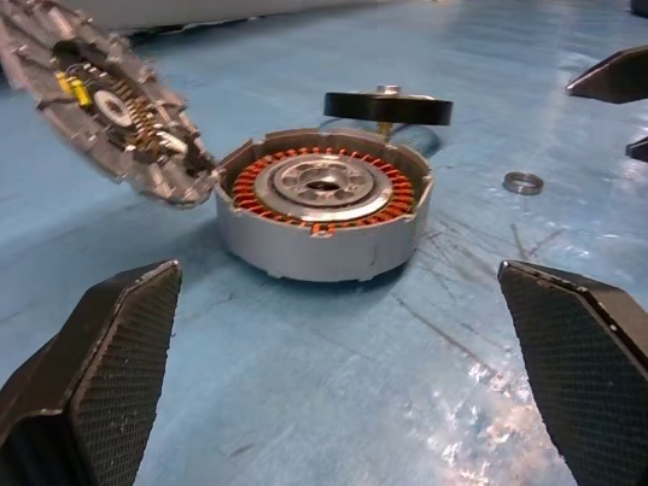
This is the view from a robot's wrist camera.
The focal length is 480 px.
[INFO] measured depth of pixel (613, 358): 7.1 centimetres.
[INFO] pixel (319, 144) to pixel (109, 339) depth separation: 18.1 centimetres.
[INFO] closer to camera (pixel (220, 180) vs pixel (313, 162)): Pixel (220, 180).
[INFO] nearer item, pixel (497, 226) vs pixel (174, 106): Pixel (174, 106).
